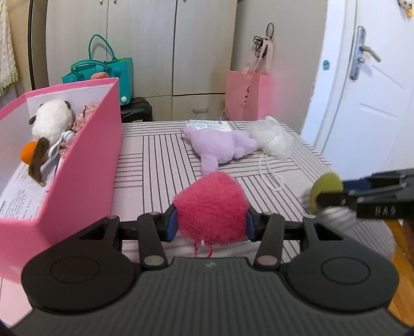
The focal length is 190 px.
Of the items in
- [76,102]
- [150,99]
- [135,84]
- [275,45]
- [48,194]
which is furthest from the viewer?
[150,99]

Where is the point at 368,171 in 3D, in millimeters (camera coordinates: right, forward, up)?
(1005, 902, -79)

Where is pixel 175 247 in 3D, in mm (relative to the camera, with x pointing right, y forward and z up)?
(-32, 171, -85)

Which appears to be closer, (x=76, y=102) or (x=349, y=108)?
(x=76, y=102)

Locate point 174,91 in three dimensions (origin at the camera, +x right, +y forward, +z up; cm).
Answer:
(-19.5, 103.1, 38.3)

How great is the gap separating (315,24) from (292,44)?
5.43 inches

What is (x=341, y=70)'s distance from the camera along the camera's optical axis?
1.640 ft

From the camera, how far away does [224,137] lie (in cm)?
29.2

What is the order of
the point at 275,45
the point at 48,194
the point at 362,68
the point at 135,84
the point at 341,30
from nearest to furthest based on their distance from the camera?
1. the point at 48,194
2. the point at 341,30
3. the point at 362,68
4. the point at 275,45
5. the point at 135,84

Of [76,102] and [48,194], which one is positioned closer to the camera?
[48,194]

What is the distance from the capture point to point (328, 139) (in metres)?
0.66

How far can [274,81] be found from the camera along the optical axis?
28.49 inches

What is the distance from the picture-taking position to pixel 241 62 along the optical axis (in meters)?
0.97

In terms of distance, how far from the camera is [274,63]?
704mm

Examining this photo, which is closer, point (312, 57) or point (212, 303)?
point (212, 303)

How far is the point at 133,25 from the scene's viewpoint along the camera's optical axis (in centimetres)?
73.2

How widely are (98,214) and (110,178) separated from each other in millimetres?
72

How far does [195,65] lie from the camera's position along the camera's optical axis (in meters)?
0.99

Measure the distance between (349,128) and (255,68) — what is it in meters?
0.50

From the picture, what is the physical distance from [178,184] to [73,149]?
15.8 cm

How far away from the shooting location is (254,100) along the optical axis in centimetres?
74.4

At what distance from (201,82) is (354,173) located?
1034 mm

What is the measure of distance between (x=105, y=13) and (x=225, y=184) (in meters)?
1.02
